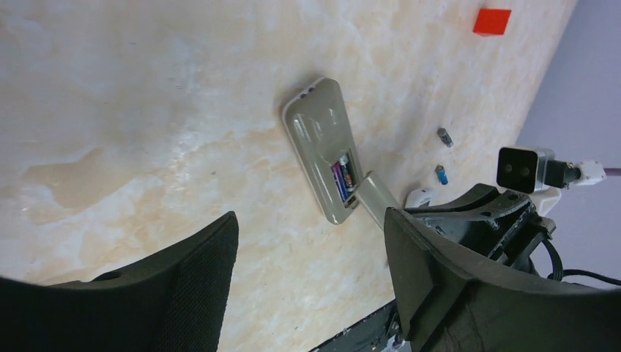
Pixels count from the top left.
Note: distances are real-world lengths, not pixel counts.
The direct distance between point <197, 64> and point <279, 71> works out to 5.5 centimeters.
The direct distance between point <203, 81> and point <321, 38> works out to 9.0 centimeters.
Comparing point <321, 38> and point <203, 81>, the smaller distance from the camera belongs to point <203, 81>.
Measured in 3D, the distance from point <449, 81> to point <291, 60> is 24.0 centimeters.
